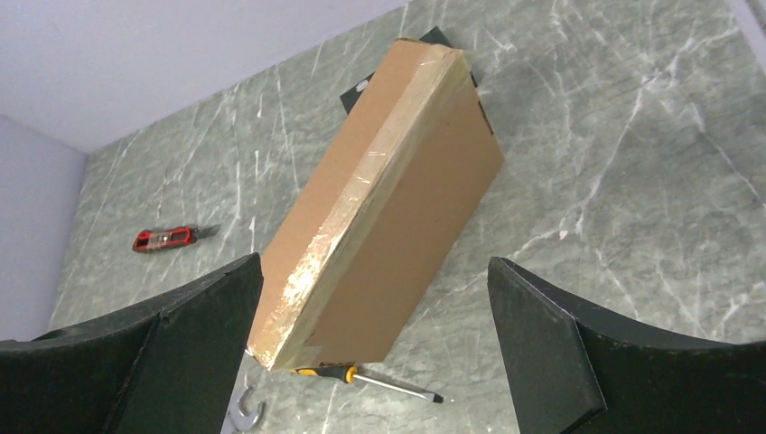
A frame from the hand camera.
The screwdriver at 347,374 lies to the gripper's left.
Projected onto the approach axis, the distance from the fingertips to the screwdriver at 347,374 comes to 5.7 cm.
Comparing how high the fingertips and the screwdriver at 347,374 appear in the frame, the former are higher.
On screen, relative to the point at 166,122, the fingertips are lower.
